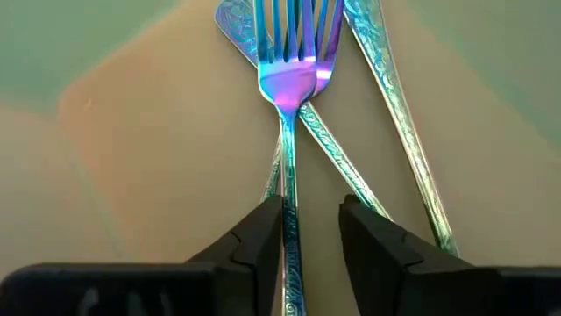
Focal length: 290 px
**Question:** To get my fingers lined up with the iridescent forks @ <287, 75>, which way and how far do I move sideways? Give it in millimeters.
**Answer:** Left 10 mm

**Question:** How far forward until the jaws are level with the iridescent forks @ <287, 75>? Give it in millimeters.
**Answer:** Around 18 mm

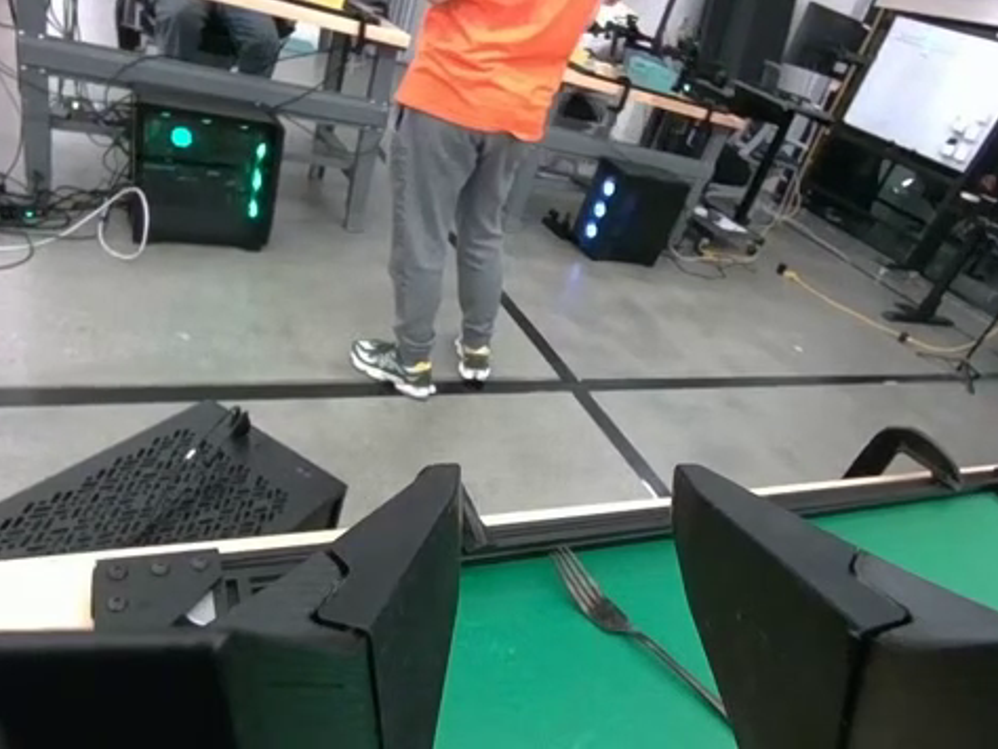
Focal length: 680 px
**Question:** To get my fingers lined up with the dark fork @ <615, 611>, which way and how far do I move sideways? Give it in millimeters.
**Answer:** Right 63 mm

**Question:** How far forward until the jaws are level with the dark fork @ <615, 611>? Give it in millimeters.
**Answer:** Around 282 mm

